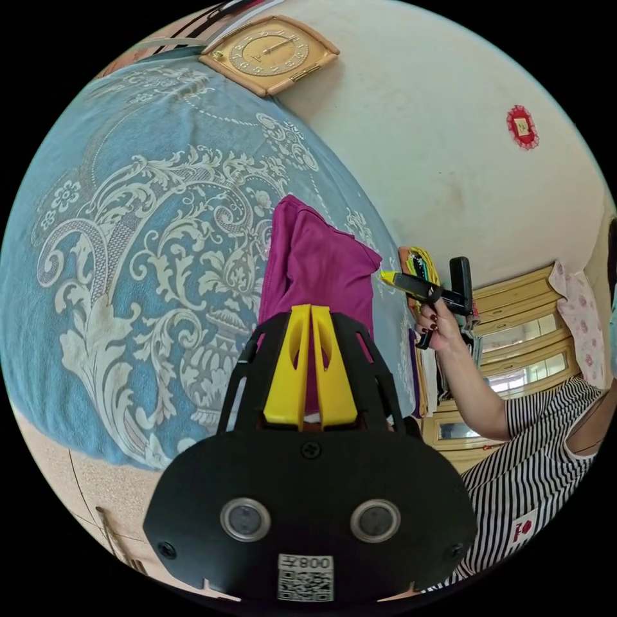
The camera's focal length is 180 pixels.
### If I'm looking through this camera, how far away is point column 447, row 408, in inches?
52.0in

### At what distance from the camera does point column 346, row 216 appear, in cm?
53.3cm

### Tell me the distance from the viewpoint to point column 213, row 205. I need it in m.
0.187m

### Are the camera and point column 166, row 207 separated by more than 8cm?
yep

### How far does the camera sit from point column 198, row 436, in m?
0.117m

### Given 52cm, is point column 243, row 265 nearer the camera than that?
yep

